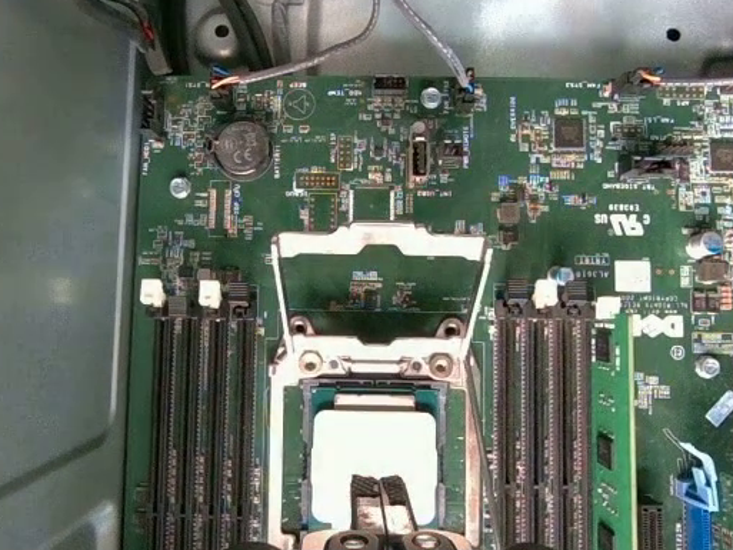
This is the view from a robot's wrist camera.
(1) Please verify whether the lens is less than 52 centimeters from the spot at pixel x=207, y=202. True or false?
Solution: true
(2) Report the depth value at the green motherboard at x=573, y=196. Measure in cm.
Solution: 21.1
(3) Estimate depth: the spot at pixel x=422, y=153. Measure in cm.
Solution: 20.1
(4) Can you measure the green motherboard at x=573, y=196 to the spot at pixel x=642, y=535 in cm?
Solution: 12.0
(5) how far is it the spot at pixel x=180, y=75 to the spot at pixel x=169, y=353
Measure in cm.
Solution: 11.1
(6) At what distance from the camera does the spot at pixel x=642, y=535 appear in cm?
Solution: 19.5
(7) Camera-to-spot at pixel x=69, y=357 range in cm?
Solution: 16.9
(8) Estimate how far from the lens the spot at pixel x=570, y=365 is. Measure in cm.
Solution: 20.3
